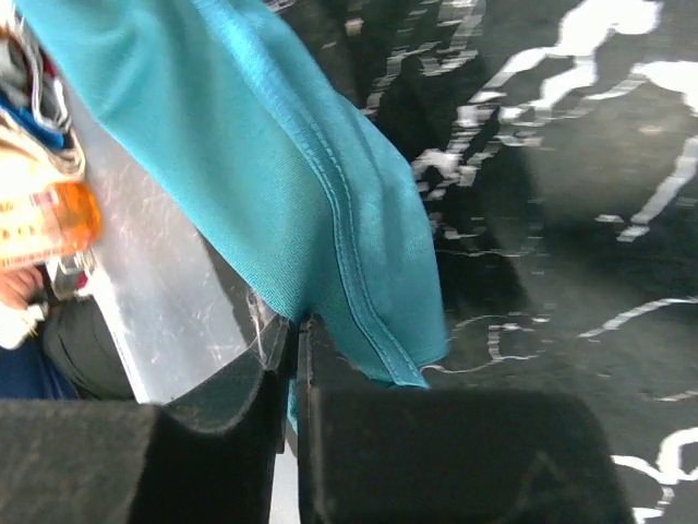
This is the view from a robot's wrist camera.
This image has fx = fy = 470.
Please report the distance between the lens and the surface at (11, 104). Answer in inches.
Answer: I'd say 21.1 inches.
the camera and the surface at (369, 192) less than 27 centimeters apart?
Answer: yes
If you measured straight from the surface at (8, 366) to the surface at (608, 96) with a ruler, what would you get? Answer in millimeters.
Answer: Looks like 1030 millimeters.
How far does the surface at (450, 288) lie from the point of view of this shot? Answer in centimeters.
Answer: Close to 21.2 centimeters.
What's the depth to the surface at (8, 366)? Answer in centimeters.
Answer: The depth is 84.2 centimeters.
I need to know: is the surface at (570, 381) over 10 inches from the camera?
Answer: no
